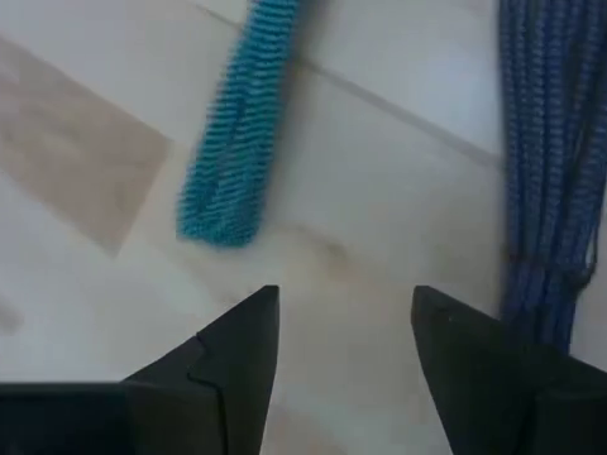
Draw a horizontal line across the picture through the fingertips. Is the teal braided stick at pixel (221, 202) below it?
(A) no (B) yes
A
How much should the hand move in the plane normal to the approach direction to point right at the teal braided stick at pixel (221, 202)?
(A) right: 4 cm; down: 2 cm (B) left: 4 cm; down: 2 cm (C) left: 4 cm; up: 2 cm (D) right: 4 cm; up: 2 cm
C
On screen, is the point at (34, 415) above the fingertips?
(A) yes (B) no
B
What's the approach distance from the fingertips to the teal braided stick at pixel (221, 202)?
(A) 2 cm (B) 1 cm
A
